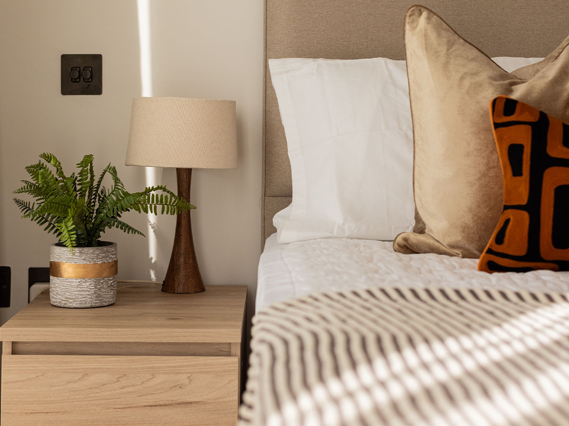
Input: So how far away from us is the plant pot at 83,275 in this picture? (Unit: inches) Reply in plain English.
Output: In camera coordinates, the plant pot at 83,275 has a depth of 58.7in.
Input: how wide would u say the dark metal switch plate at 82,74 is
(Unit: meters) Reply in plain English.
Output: The dark metal switch plate at 82,74 measures 0.097m across.
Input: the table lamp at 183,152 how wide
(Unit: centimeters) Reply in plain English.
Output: The real width of the table lamp at 183,152 is roughly 23.4cm.
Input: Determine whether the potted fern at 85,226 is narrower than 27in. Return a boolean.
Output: true
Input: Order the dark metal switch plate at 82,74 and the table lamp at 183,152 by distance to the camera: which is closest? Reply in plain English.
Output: In the comparison between the dark metal switch plate at 82,74 and the table lamp at 183,152, the closer to the camera is the table lamp.
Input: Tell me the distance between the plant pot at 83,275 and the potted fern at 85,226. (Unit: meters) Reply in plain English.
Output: The potted fern at 85,226 lies at a distance from the plant pot at 83,275 of about 0.107m.
